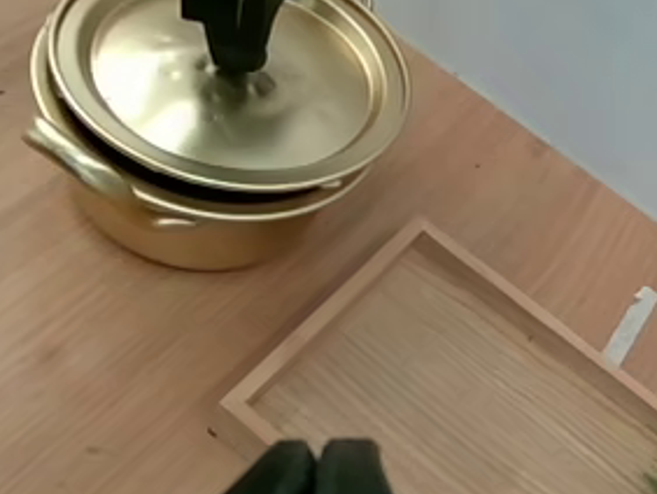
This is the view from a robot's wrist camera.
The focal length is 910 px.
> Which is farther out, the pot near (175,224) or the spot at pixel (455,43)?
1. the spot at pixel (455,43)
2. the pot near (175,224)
1.
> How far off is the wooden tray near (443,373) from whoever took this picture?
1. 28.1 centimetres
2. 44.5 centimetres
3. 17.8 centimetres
2.
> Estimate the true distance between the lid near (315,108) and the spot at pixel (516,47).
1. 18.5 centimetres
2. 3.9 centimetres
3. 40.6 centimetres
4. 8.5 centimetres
1.
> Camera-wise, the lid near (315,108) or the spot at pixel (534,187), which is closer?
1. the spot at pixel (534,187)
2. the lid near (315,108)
2.
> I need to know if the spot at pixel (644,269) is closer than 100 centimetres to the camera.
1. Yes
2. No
1.
